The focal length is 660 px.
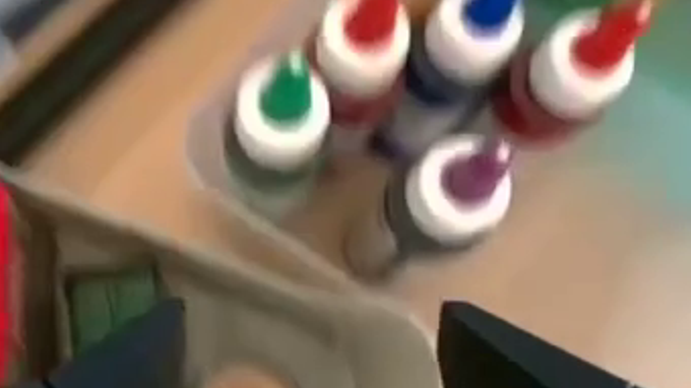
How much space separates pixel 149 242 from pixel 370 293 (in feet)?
0.321

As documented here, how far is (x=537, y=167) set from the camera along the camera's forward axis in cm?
31.1

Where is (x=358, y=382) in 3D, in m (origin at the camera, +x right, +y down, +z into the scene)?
(0.005, 0.077, 0.268)

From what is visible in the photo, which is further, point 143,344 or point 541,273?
point 541,273

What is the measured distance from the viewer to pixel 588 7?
0.845ft

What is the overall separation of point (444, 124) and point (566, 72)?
1.94 inches

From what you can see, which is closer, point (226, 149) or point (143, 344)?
point (143, 344)

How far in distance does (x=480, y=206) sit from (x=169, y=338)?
12.5 centimetres

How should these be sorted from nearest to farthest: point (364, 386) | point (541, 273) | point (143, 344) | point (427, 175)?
1. point (143, 344)
2. point (427, 175)
3. point (364, 386)
4. point (541, 273)

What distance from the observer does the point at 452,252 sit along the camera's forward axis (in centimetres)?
21.2

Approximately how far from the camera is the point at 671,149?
0.328 metres

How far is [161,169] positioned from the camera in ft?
0.900

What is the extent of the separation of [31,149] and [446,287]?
185mm

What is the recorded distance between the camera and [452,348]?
10.2 cm

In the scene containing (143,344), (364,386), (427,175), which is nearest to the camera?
(143,344)

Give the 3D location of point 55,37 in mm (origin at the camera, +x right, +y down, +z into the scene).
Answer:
(-122, -67, 266)

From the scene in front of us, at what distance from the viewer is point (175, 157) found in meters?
0.277

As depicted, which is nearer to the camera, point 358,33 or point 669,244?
point 358,33

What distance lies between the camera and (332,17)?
20.2cm

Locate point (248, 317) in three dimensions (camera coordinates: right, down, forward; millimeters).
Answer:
(-40, 50, 264)

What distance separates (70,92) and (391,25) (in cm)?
14.3

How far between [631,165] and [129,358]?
0.952 feet

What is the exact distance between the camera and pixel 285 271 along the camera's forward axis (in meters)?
0.272
